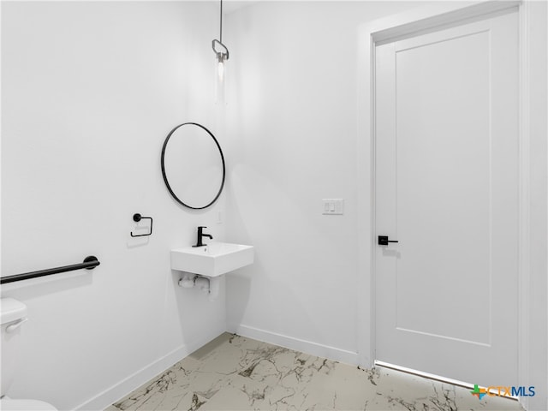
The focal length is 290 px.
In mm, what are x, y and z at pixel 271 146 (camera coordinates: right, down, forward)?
(-23, -455, 2258)

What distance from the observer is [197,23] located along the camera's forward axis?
215 cm

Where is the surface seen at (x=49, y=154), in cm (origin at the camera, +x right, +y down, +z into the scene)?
(-102, -23, 132)

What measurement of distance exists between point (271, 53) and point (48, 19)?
1.40 m

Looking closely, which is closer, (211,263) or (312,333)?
(211,263)

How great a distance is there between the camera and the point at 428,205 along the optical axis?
1.81m

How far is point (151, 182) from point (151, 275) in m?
0.58

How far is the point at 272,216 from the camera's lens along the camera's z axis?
226cm

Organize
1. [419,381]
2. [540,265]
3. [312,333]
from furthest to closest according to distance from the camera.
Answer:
[312,333] → [419,381] → [540,265]

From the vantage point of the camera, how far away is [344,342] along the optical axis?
200 centimetres

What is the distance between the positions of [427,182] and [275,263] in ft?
3.93

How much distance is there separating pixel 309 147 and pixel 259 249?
0.88 meters

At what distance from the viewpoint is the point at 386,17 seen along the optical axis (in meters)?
1.83

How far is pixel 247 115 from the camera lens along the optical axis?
2352mm

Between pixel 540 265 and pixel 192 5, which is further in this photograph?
pixel 192 5

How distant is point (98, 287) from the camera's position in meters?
1.53

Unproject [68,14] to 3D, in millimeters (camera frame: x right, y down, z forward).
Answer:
(-971, -907, 1380)

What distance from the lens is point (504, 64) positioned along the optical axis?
1.63m

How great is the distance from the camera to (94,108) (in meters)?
1.49

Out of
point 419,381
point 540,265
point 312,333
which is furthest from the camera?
point 312,333

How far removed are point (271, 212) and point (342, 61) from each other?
1.18 metres

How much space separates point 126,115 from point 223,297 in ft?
5.16
